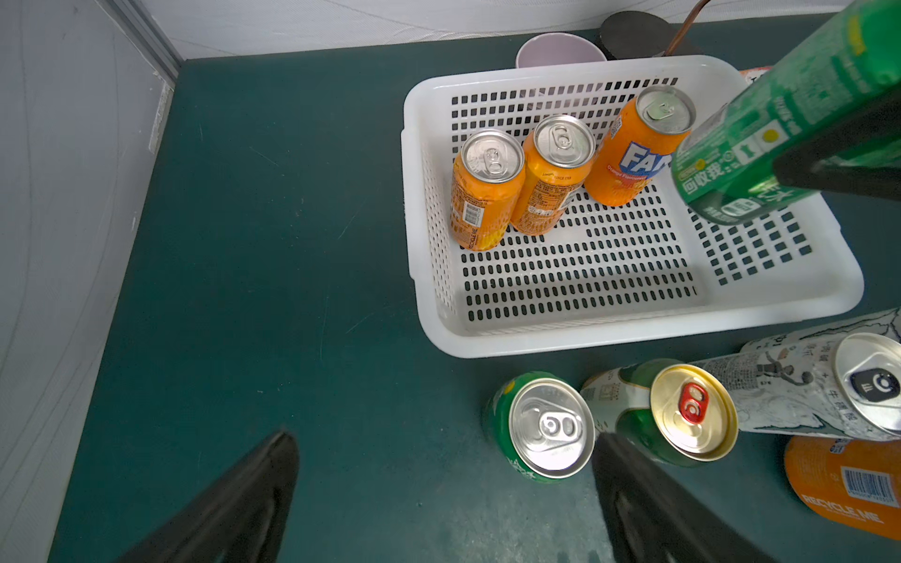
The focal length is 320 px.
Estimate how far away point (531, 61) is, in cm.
41.0
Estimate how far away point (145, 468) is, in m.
0.293
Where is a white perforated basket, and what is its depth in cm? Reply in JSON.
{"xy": [633, 272], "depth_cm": 35.3}
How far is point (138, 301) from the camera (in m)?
0.351
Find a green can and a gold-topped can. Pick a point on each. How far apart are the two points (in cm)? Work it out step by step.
Green can: pixel (539, 427), depth ≈ 19.9 cm
Gold-topped can: pixel (658, 401), depth ≈ 20.6 cm
Difference across the image ≈ 8.1 cm
Depth difference = 20.6 − 19.9 = 0.7 cm
Straight-line distance = √(difference across the image² + depth difference²) = √(8.1² + 0.7²) = 8.1 cm
